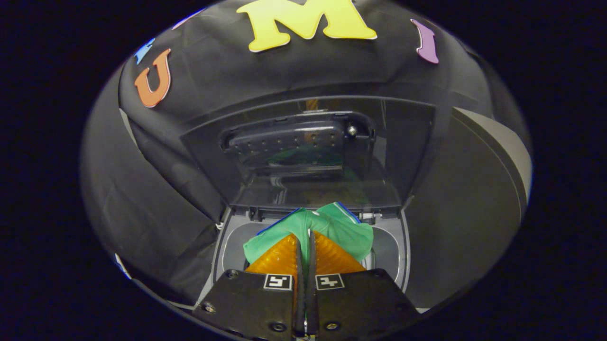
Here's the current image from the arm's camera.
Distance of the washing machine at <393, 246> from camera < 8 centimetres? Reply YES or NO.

NO

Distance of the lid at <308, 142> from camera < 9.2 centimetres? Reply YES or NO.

NO

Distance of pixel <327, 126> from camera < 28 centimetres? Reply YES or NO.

YES

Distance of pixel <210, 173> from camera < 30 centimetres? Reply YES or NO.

YES

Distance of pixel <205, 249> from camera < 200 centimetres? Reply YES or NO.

YES

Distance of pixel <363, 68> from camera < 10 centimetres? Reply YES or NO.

NO

